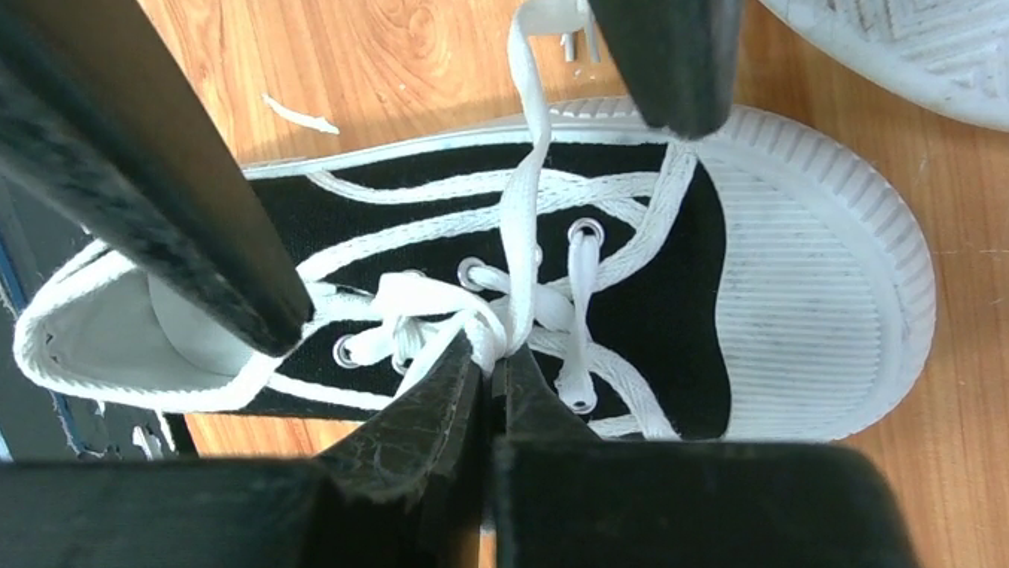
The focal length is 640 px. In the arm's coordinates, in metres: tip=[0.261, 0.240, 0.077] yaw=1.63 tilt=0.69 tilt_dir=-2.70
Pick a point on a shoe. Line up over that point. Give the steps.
Shoe: at (987, 11)
Where the gripper would land: (560, 277)
Gap right in the picture: about 0.095 m
Gap up in the picture: about 0.071 m
Picture right, in the arm's axes = (cos(yaw), sin(yaw)) = (cos(1.63), sin(1.63)) = (-0.059, 0.998)
Picture up, in the arm's axes = (-sin(yaw), cos(yaw)) = (-0.998, -0.059)
Move = gap right * picture right + gap up * picture up = 0.095 * (-0.059, 0.998) + 0.071 * (-0.998, -0.059) = (-0.076, 0.091) m
Goal = tip + move = (0.261, 0.240) + (-0.076, 0.091) = (0.185, 0.331) m
Length of the move = sqrt((-0.076)^2 + 0.091^2) = 0.119 m
Lined up before the move (within 0.02 m)? 0.119 >= 0.02, so no
